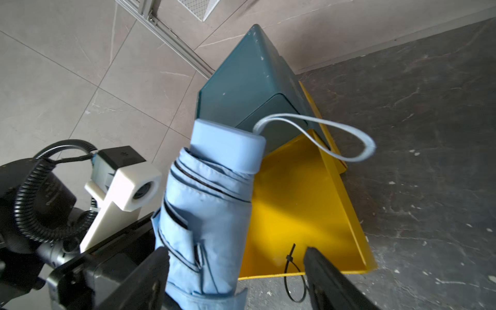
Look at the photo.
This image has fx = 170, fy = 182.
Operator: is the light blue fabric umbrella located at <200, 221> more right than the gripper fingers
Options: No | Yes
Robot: No
